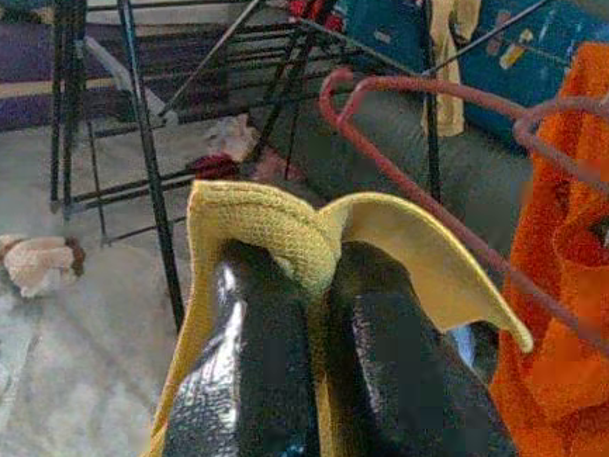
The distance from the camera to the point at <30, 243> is 1.156 m.
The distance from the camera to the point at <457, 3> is 1.058 m.
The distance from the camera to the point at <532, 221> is 0.633 m.
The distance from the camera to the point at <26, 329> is 1.073 m.
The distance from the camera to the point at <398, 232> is 0.103 m.
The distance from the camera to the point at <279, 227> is 0.078 m.
